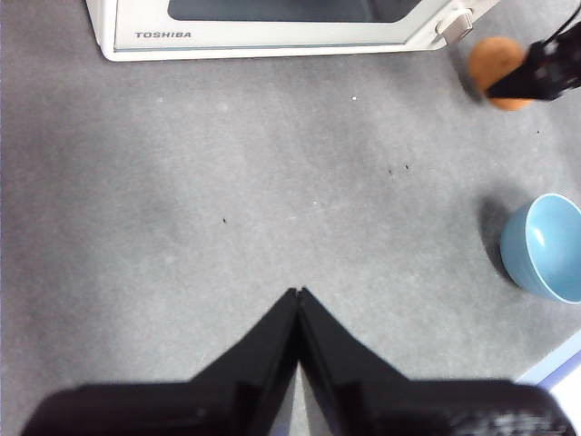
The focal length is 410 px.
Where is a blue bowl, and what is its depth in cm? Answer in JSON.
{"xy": [541, 235], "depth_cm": 49.7}
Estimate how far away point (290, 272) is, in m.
0.36
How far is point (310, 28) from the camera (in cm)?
36.1
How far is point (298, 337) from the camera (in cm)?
11.1
